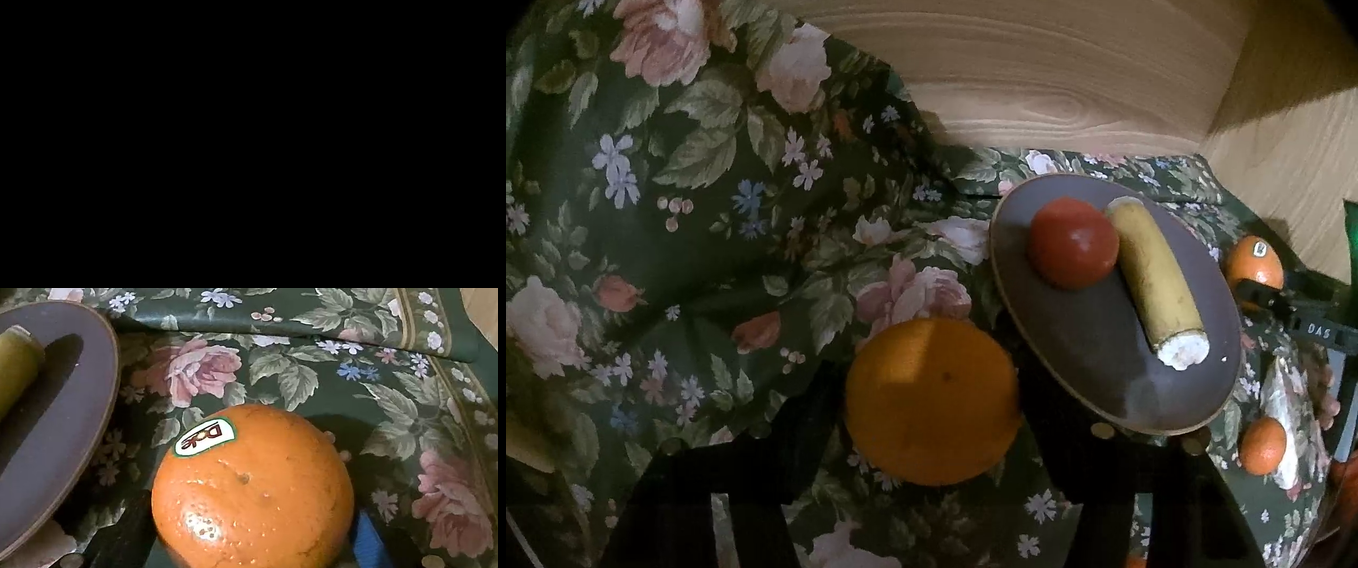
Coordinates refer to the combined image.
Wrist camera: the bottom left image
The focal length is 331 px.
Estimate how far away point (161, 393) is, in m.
0.169
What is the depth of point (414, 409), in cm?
16.3
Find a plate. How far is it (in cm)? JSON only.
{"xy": [46, 479], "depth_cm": 12.5}
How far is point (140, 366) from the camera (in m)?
0.182
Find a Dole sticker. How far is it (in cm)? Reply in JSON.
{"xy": [205, 437], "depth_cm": 9.7}
